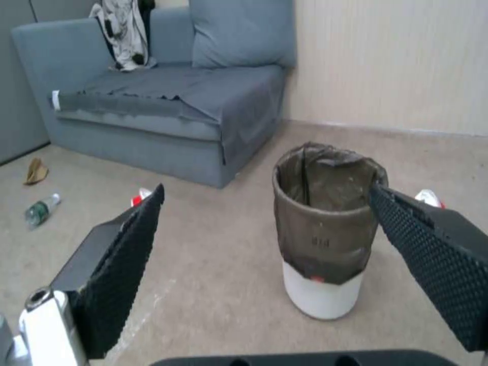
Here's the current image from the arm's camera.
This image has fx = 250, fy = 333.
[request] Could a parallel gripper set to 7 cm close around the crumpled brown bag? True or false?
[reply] False
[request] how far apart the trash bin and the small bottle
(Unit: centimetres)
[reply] distance from the trash bin to the small bottle is roughly 107.4 cm
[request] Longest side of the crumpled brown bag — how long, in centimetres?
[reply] End to end, the crumpled brown bag spans about 13.2 cm.
